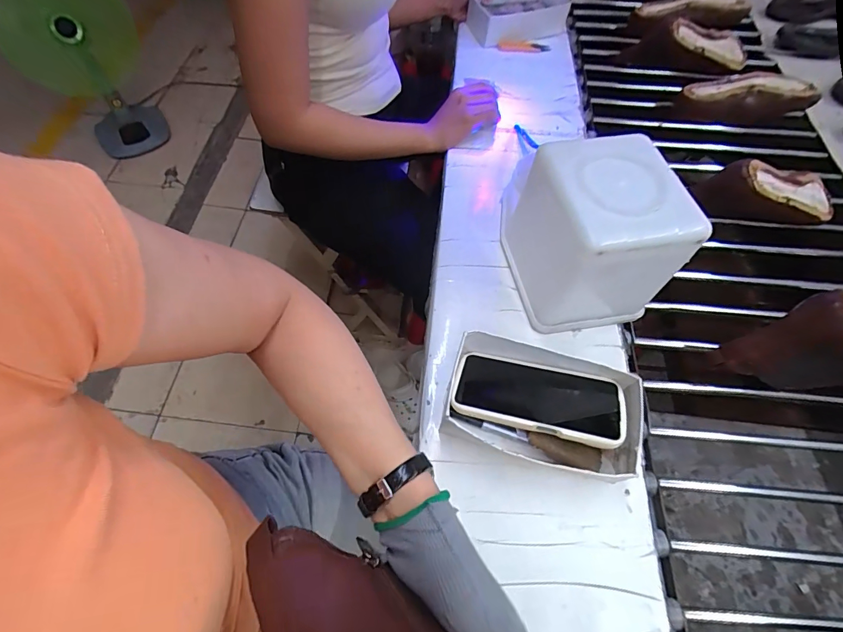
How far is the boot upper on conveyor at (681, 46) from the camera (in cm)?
85.7
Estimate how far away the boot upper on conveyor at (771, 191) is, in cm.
61.8
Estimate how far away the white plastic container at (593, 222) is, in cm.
48.5
